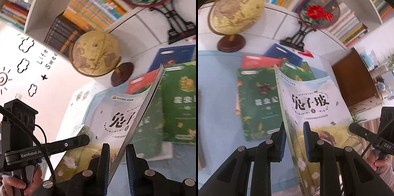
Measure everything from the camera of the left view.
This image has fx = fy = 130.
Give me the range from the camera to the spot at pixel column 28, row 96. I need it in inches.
Estimated at 67.3 in.
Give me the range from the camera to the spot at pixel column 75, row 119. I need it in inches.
Estimated at 31.8 in.
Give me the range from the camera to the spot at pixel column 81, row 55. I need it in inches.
Estimated at 19.0 in.
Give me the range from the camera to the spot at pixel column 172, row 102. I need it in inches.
Estimated at 11.4 in.
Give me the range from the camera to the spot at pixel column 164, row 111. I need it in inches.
Estimated at 11.8 in.
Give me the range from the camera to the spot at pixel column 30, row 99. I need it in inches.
Estimated at 67.6 in.
